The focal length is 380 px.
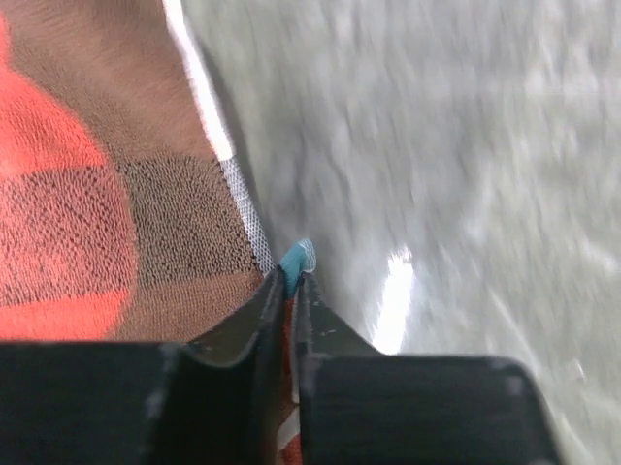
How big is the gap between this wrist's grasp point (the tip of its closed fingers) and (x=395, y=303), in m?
0.04

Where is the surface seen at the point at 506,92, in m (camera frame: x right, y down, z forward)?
(0.073, -0.053, 0.139)

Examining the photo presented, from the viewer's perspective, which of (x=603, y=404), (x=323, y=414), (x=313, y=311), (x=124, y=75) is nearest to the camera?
(x=323, y=414)

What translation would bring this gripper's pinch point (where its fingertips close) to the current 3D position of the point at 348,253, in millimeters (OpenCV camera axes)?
(22, -10, 3)

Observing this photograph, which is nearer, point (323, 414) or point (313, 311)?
point (323, 414)

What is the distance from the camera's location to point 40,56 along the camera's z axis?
0.13 metres

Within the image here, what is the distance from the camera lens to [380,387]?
0.104ft

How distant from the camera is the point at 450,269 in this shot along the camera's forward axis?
0.15 metres

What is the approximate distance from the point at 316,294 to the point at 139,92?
3.86 inches

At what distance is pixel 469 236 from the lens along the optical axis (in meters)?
0.15

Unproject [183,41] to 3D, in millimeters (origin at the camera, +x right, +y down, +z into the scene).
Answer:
(-45, -70, 136)

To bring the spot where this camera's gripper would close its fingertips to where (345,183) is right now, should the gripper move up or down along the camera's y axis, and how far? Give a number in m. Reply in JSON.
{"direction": "up", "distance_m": 0.037}

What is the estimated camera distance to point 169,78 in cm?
13.8

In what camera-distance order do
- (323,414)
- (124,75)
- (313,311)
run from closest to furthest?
1. (323,414)
2. (313,311)
3. (124,75)

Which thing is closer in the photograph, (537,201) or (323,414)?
(323,414)

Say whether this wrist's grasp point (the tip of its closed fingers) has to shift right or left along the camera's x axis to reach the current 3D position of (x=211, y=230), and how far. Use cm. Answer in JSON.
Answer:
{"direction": "left", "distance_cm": 3.2}

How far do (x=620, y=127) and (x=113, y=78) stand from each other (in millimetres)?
189

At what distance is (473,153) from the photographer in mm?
144

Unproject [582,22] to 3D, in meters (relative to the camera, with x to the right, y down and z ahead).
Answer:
(0.097, -0.076, 0.134)

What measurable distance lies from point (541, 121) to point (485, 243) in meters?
0.05

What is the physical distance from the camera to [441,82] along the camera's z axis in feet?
0.45

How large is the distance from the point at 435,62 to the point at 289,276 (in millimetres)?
94

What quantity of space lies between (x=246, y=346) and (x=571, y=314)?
146mm

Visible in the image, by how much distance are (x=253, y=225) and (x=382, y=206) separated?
5.1 centimetres

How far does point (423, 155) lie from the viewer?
144 millimetres

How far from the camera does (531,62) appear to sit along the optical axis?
0.448ft

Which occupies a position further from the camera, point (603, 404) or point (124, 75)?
point (603, 404)
